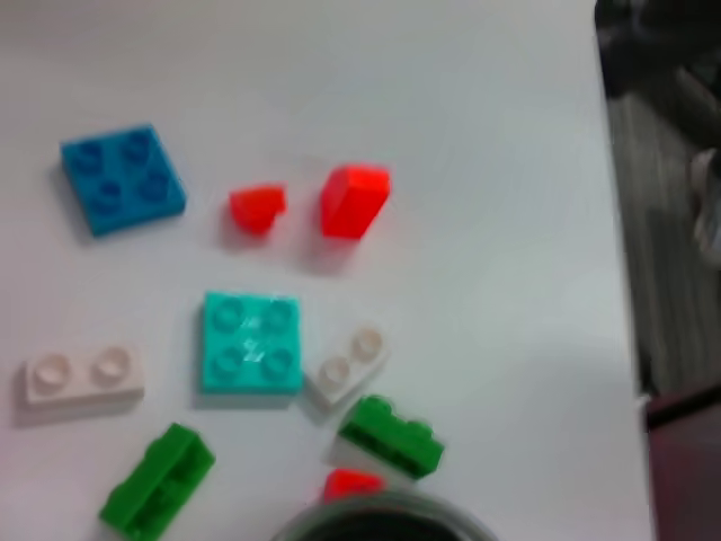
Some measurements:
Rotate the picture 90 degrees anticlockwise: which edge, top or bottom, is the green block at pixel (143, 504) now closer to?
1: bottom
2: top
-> 1
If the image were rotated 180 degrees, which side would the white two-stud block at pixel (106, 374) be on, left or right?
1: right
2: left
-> 1
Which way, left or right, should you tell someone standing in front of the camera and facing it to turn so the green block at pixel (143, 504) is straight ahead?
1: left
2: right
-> 2
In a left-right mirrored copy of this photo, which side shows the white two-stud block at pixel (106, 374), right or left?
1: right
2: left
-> 1
